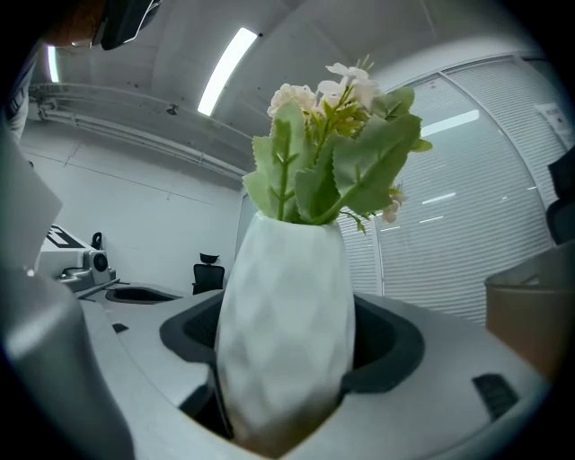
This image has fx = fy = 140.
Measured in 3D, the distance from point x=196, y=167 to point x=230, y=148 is 0.83 m.
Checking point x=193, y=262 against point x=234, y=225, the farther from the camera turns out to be point x=234, y=225.
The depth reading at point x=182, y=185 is 2.06 m.
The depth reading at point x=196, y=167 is 2.28 m.
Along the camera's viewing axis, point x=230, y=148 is 2.59 m out.
